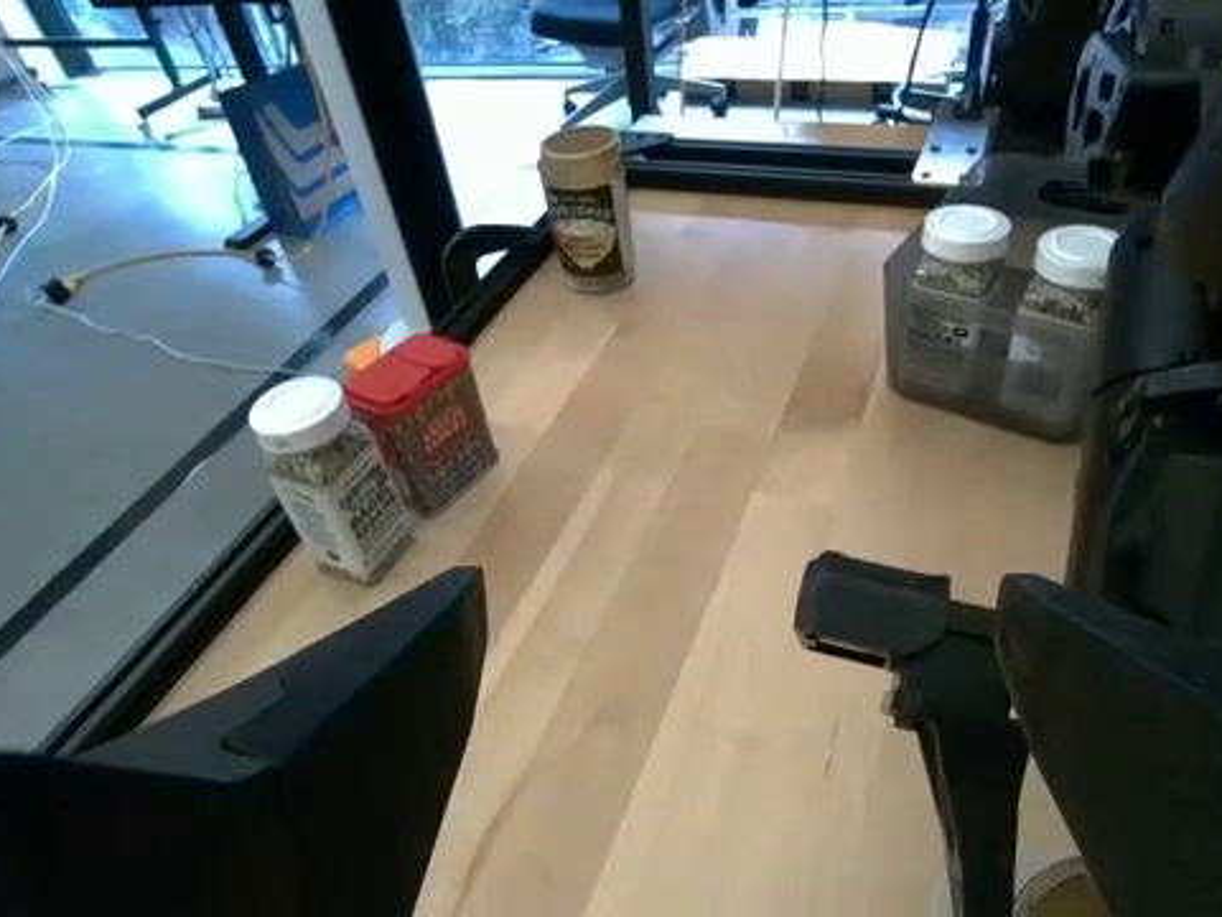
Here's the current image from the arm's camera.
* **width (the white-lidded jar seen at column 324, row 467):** 2.1in
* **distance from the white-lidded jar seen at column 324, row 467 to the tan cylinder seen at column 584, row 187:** 11.7in
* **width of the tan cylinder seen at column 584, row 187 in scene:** 2.3in
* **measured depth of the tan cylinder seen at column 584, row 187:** 23.1in
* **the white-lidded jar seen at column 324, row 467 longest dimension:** 4.4in
